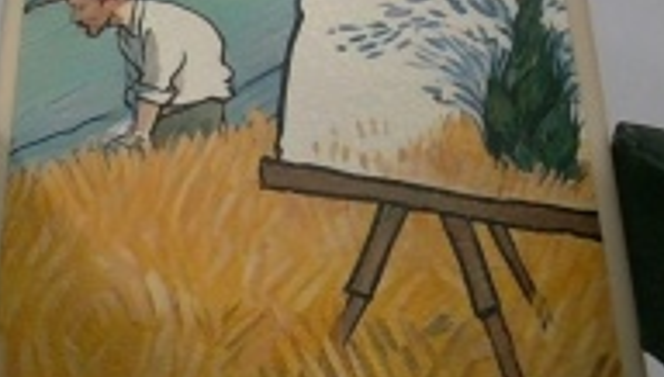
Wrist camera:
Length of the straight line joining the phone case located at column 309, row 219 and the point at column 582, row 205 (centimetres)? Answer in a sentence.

The distance separating the phone case located at column 309, row 219 and the point at column 582, row 205 is roughly 3.0 centimetres.

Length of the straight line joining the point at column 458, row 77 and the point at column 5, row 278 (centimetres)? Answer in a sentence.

The distance separating the point at column 458, row 77 and the point at column 5, row 278 is roughly 5.6 centimetres.

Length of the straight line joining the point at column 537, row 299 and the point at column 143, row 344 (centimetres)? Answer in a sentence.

The distance separating the point at column 537, row 299 and the point at column 143, row 344 is roughly 4.2 centimetres.

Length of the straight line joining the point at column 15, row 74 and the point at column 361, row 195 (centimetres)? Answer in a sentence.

The distance separating the point at column 15, row 74 and the point at column 361, row 195 is roughly 4.4 centimetres.

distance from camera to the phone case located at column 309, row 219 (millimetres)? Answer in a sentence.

Measured from the camera, the phone case located at column 309, row 219 is 84 millimetres away.

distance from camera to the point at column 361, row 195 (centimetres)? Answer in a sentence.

The range from the camera to the point at column 361, row 195 is 8.5 centimetres.

